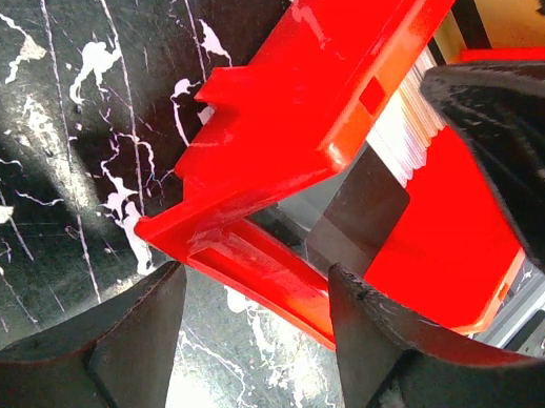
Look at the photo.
distance the spot at column 376, row 80 and the spot at column 138, row 134
(A) 2.2cm
(B) 3.5cm
(C) 5.4cm
(D) 8.5cm

(D)

What distance separates the spot at column 161, row 398 from the camera?
(A) 11.4cm
(B) 1.3cm
(C) 5.6cm
(D) 2.7cm

(A)

farther from camera: the spot at column 138, row 134 or the spot at column 376, row 80?
(A) the spot at column 138, row 134
(B) the spot at column 376, row 80

(A)

Work out how far the spot at column 144, row 208 is from the camera's viewpoint.
(A) 8.4cm
(B) 14.8cm

(B)

the camera and the spot at column 222, row 261 less than 9cm apart?
(A) No
(B) Yes

(A)

